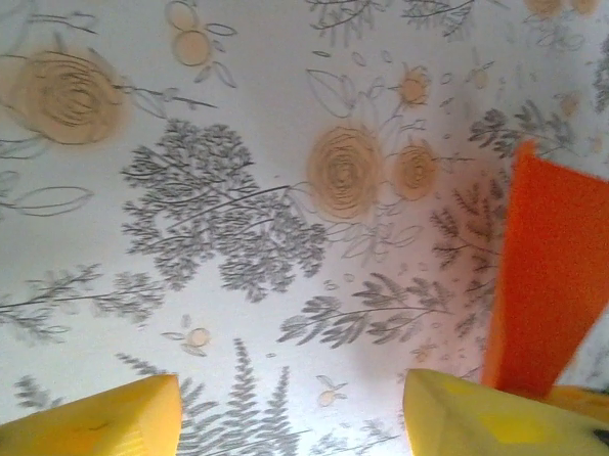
I'm aiming for the red-orange wing located at (553,276): left or right from here?
a) right
b) left
Answer: a
Looking at this photo, what's the depth of the red-orange wing located at (553,276)?
a) 9 centimeters
b) 29 centimeters
c) 16 centimeters
d) 5 centimeters
Answer: c
